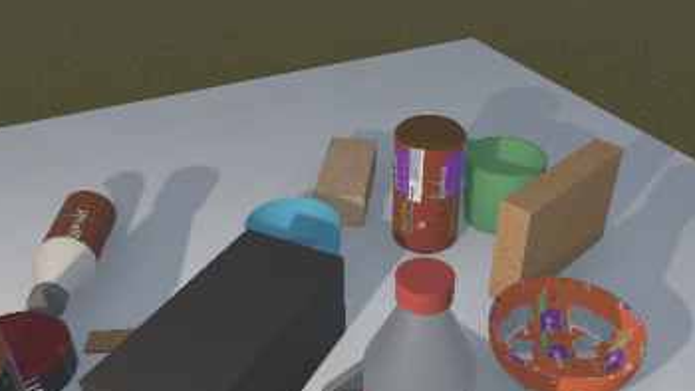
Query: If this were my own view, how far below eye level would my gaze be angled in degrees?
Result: ~32°
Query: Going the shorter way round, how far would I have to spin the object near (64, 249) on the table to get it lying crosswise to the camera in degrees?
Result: ~88°
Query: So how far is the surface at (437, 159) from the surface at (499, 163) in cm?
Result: ~15 cm
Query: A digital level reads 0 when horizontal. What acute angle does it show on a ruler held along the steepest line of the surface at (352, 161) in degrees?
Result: ~0°
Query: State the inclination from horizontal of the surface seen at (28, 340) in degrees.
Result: ~0°
